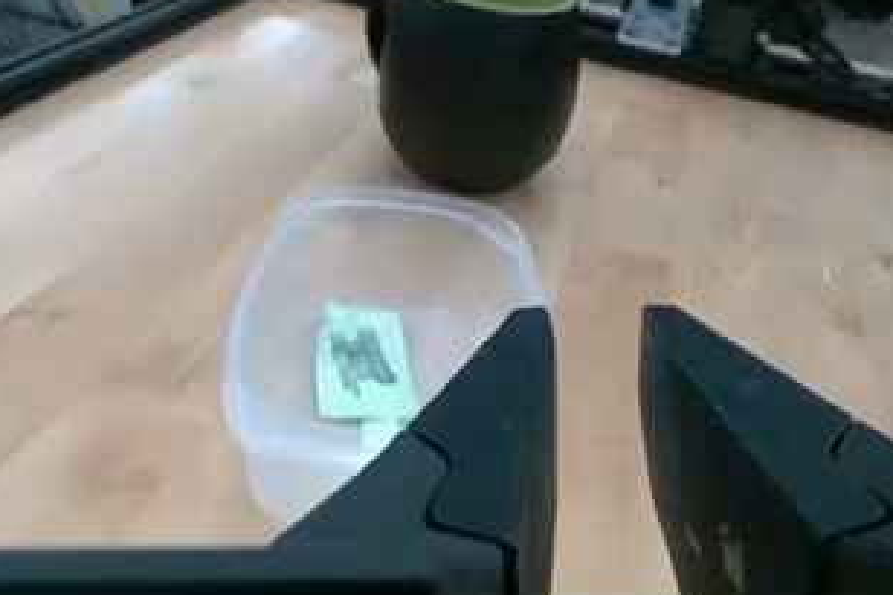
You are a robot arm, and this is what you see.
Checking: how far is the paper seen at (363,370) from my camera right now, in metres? 0.35 m
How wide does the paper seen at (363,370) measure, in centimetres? 3 cm
